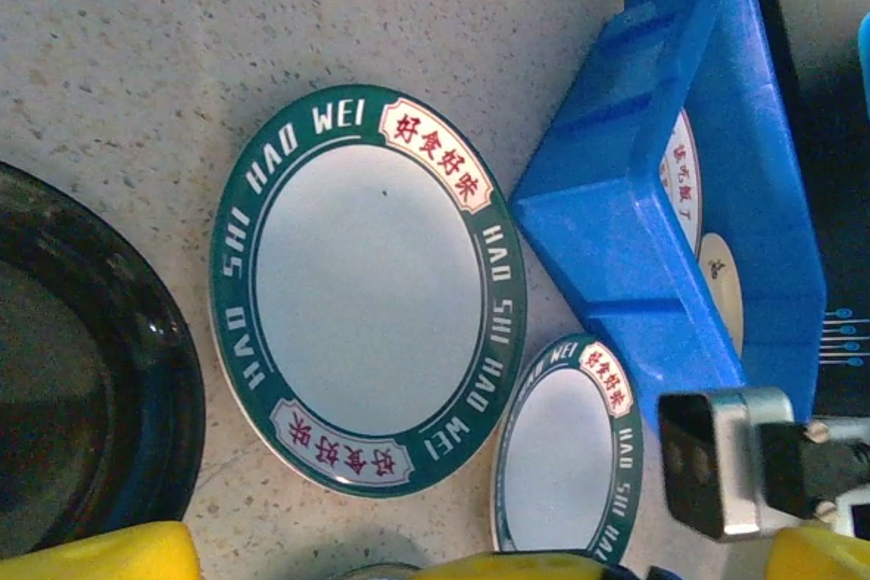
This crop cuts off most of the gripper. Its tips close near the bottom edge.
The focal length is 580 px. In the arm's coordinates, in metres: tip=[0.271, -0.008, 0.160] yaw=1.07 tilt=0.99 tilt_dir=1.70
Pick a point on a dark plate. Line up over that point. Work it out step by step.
Dark plate: at (103, 408)
Where the gripper would land: (150, 463)
Error right in the picture ≈ -0.010 m
Error up in the picture ≈ 0.018 m
Picture right, in the arm's axes = (cos(yaw), sin(yaw)) = (cos(1.07), sin(1.07)) = (0.480, 0.877)
Picture up, in the arm's axes = (-sin(yaw), cos(yaw)) = (-0.877, 0.480)
Move = error right × picture right + error up × picture up = -0.010 × (0.480, 0.877) + 0.018 × (-0.877, 0.480) = (-0.021, 0.000) m
Goal = tip + move = (0.271, -0.008) + (-0.021, 0.000) = (0.250, -0.008) m
Distance to move = √((-0.021)² + 0.000²) = 0.021 m
Lined up before moving (within 0.02 m)? 0.021 ≥ 0.02, so no
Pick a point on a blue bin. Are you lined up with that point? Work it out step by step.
Blue bin: at (593, 212)
Where the gripper would land: (150, 463)
Error right in the picture ≈ 0.198 m
Error up in the picture ≈ 0.114 m
Picture right, in the arm's axes = (cos(yaw), sin(yaw)) = (cos(1.07), sin(1.07)) = (0.480, 0.877)
Picture up, in the arm's axes = (-sin(yaw), cos(yaw)) = (-0.877, 0.480)
Move = error right × picture right + error up × picture up = 0.198 × (0.480, 0.877) + 0.114 × (-0.877, 0.480) = (-0.005, 0.228) m
Goal = tip + move = (0.271, -0.008) + (-0.005, 0.228) = (0.266, 0.220) m
Distance to move = √((-0.005)² + 0.228²) = 0.228 m
Lined up (within 0.02 m)? 0.228 ≥ 0.02, so no
